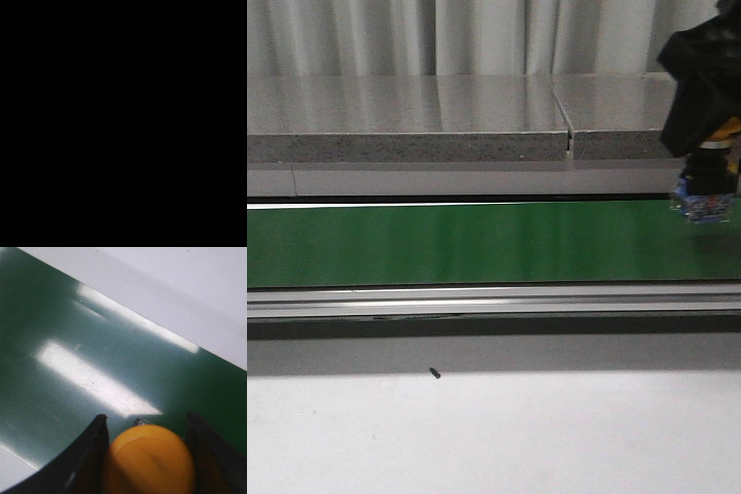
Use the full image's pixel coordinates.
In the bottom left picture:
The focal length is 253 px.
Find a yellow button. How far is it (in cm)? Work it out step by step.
Position in the image: (149, 460)
Endpoints: (105, 457), (191, 457)
Size in pixels = 191 - 105 = 86 px
Actual size ≈ 3.3 cm
Distance = focal length * actual size / size in pixels = 253 * 3.3 / 86 = 9.7 cm
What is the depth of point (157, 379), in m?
0.206
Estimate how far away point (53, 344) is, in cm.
21.6
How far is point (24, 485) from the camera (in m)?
0.064
